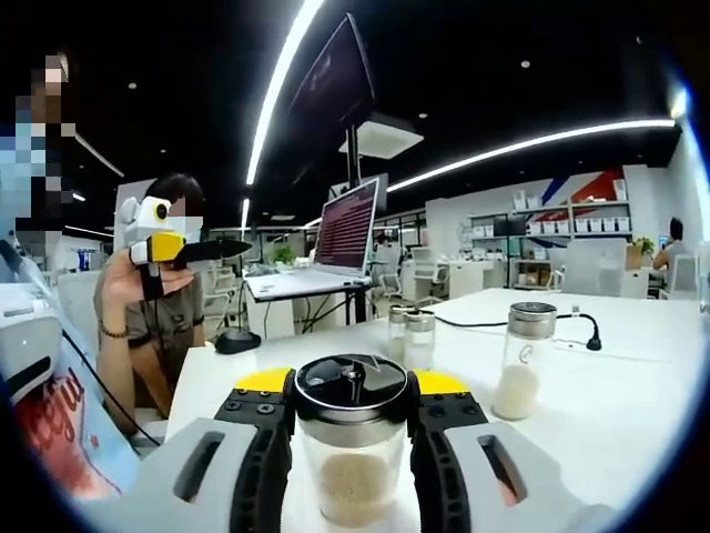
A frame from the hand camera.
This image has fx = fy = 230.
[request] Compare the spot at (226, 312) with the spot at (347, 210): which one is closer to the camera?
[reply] the spot at (347, 210)
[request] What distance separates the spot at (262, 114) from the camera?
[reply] 2.06m
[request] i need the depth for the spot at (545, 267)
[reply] 3.63m
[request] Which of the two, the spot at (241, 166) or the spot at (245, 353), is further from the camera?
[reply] the spot at (241, 166)
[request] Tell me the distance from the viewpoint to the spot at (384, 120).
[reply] 2.46m
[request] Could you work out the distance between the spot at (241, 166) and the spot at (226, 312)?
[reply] 2.71m
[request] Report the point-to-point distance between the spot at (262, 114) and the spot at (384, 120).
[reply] 1.45m
